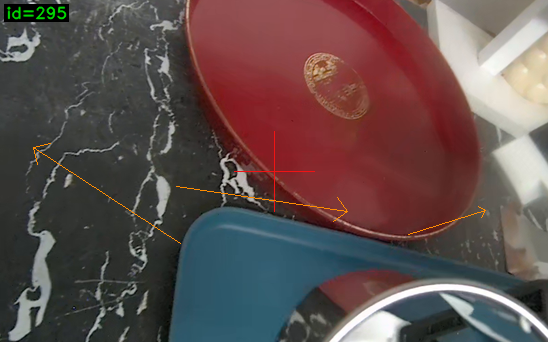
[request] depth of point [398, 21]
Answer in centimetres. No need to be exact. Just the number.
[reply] 51
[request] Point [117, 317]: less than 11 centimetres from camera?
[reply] No.
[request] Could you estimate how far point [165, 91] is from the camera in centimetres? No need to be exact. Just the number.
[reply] 33
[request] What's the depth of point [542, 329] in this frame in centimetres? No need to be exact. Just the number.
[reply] 10
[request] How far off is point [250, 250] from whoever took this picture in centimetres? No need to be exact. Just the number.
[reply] 30
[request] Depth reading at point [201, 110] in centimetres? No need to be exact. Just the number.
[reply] 34
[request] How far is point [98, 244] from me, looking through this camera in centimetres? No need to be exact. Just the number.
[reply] 26
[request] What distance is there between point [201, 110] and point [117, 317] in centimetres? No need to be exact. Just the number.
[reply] 15
